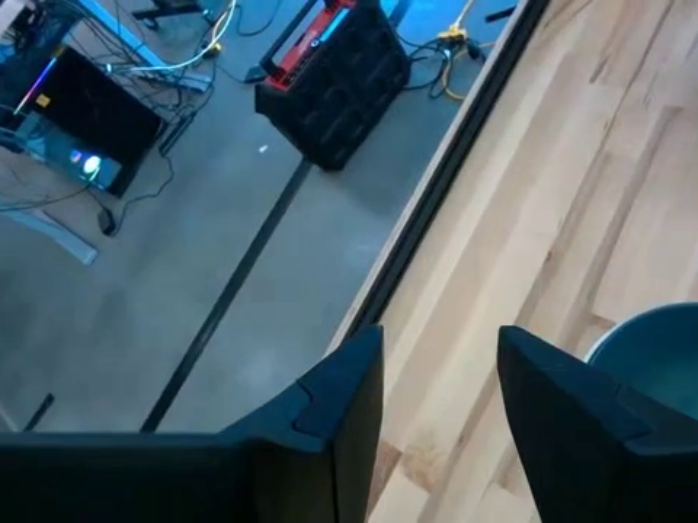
How much distance separates the camera from the spot at pixel (685,86) (cm)? A rough figure will do. Number only. 47
whether the spot at pixel (512,137) is farther from the viewer than the spot at pixel (182,278)
(Y/N) N
How far off is the spot at pixel (13,211) from the spot at pixel (182,278) (cm)? A rough figure will do. Number only. 105
Please tell me whether the spot at pixel (98,146) or the spot at pixel (557,311) is farther from the camera. spot at pixel (98,146)
Has the spot at pixel (13,211) got more than 200 cm of space between it and the camera? (Y/N) Y
Estimate the camera's range to the spot at pixel (563,497). Measure in cm. A rough figure will do. Number only. 7
